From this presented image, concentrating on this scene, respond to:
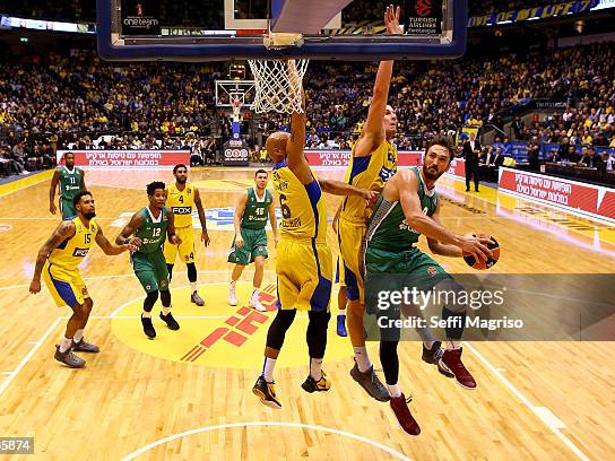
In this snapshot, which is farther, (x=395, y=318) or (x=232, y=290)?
(x=232, y=290)

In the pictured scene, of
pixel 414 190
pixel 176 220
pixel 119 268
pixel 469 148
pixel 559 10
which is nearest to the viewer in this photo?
pixel 414 190

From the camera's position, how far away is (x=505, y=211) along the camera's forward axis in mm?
18115

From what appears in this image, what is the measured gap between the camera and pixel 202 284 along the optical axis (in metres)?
10.3

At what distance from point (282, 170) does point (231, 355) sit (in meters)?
3.20

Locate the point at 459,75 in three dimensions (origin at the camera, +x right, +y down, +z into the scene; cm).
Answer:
(891, -911, 3699)

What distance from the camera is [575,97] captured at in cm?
2841

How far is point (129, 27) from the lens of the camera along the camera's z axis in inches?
180

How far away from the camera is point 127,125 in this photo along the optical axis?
34.7 metres

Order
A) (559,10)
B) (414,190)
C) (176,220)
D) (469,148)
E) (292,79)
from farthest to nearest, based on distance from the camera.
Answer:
1. (559,10)
2. (469,148)
3. (176,220)
4. (292,79)
5. (414,190)

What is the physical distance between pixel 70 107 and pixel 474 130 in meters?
21.5

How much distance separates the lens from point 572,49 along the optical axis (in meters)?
32.0

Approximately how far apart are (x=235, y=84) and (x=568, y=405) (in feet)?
81.8

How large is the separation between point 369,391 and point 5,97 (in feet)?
108

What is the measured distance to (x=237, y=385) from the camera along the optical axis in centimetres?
659

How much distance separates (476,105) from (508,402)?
29118 mm

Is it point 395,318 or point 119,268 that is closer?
point 395,318

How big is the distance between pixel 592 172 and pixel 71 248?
15.6 m

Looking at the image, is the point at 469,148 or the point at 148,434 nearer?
the point at 148,434

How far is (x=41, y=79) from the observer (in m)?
35.7

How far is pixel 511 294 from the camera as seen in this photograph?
10085mm

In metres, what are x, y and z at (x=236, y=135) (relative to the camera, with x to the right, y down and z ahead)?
(-3.44, -4.64, 30.58)

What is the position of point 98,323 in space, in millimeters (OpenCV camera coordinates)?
(-2811, 1257, 8459)
